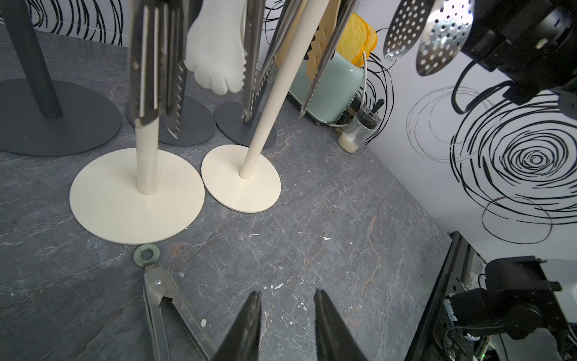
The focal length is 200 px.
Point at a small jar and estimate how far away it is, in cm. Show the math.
Pixel: (365, 121)
Opposite edges: (348, 124), (368, 136)
Apparent size = √((368 − 348)² + (136 − 124)²) = 23 px
Physical size ≈ 6.2 cm
Distance from the camera = focal length × physical size ÷ apparent size = 200 × 6.2 ÷ 23 = 53.9 cm
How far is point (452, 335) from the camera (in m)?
0.336
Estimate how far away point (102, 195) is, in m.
0.233
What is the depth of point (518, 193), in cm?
50.0
